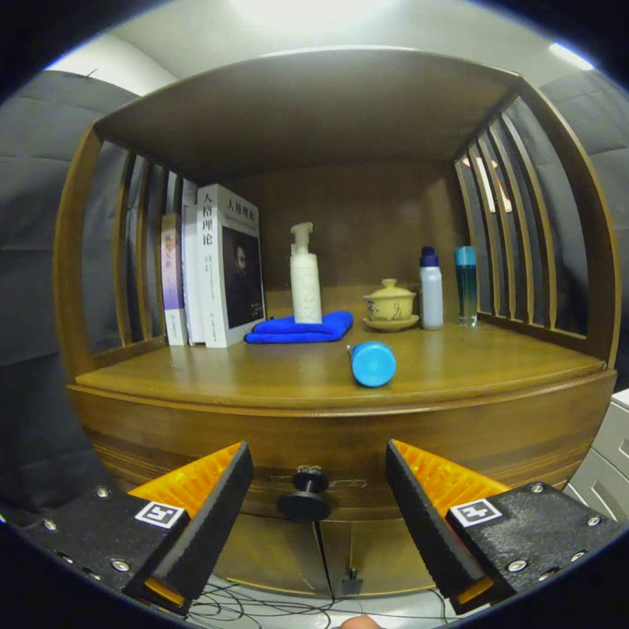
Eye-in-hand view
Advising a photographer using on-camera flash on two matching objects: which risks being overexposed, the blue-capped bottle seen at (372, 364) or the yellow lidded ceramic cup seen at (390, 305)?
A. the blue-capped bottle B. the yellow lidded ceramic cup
A
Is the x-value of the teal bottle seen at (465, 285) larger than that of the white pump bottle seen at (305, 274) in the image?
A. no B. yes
B
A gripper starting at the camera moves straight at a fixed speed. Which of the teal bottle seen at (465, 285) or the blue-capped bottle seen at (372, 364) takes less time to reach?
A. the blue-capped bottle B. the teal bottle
A
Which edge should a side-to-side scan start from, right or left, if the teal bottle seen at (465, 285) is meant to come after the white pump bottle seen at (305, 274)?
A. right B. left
B
